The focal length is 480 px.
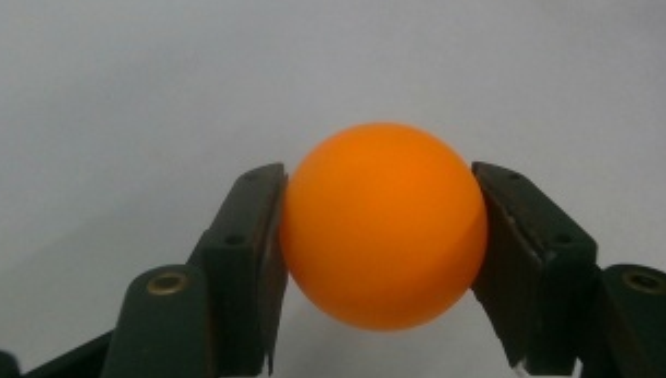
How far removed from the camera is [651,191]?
21.1 cm

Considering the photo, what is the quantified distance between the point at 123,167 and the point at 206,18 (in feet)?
0.26

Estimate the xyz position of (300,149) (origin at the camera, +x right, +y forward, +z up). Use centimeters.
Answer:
(-1.3, 18.2, 1.5)

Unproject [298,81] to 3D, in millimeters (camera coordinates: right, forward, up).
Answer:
(-15, 197, 45)

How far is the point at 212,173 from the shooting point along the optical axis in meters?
0.17

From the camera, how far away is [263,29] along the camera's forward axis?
20.7 centimetres

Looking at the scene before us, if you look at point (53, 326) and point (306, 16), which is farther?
point (306, 16)

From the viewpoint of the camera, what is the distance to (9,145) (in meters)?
0.16

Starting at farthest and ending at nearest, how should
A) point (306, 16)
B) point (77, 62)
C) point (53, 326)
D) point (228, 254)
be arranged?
point (306, 16) → point (77, 62) → point (53, 326) → point (228, 254)

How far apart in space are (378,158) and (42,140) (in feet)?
0.45

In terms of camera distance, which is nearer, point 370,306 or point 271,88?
point 370,306

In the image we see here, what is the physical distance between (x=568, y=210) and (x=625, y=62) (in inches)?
4.50

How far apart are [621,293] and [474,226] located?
0.84 inches

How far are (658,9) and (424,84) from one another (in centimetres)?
18.6

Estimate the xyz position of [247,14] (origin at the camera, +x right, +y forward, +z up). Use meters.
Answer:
(-0.038, 0.209, 0.078)

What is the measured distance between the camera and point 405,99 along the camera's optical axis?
0.20 metres

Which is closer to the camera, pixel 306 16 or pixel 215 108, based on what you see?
pixel 215 108

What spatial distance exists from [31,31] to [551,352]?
20.3 centimetres

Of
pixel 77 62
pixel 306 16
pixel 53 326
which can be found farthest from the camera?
pixel 306 16

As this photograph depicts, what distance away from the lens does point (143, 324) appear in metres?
0.06

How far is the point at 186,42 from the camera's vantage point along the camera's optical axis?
7.63 inches

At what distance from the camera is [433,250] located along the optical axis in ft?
0.23

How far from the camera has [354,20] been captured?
0.728 feet
